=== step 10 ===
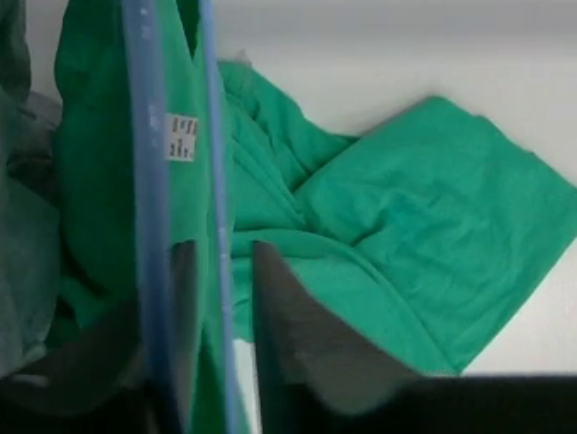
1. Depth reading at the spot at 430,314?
About 479 millimeters.
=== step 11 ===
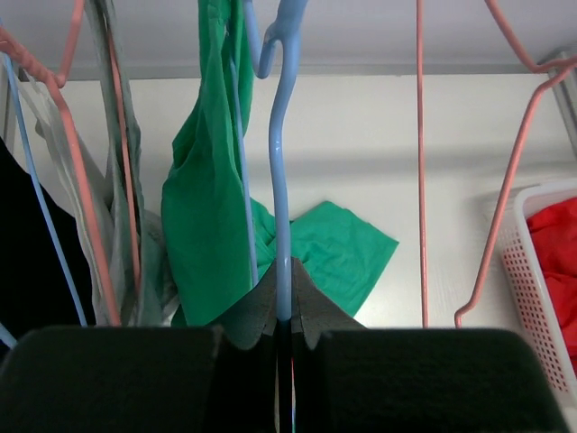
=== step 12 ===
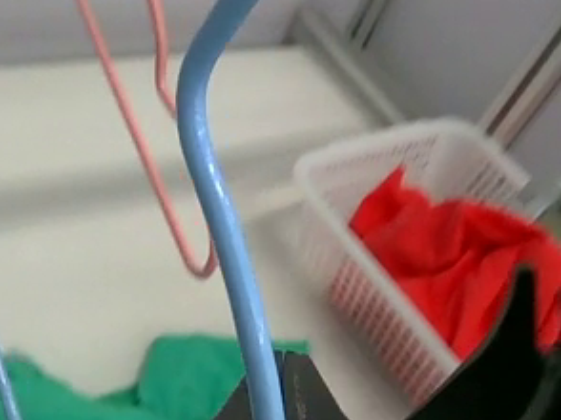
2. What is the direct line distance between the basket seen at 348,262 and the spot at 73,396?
The distance is about 249 millimeters.
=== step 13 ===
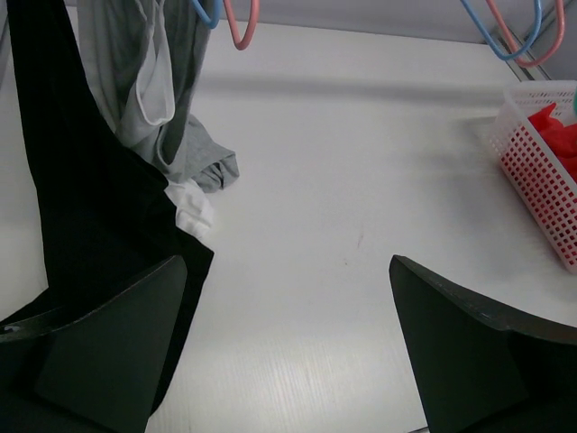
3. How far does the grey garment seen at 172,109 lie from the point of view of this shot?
Looks like 307 millimeters.
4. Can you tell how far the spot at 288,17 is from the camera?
Depth: 707 millimeters.
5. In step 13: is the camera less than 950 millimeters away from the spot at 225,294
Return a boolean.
True
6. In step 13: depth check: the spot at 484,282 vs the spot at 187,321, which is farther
My answer is the spot at 484,282.
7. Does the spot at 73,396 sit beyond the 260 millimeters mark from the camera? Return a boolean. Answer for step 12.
True
